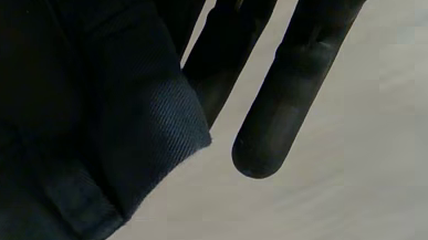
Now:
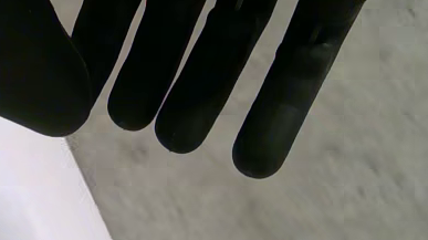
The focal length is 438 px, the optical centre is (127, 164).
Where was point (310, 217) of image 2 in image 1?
out of view
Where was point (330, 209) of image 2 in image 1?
out of view
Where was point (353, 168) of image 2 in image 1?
out of view
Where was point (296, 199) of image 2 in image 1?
out of view
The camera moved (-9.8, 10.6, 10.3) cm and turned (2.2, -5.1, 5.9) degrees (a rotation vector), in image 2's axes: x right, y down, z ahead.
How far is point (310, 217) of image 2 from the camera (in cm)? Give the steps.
In image 1: out of view, so can't triangulate
Estimated depth ≈ 45.2 cm
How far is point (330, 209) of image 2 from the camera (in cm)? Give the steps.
In image 1: out of view, so can't triangulate
Estimated depth ≈ 44.7 cm
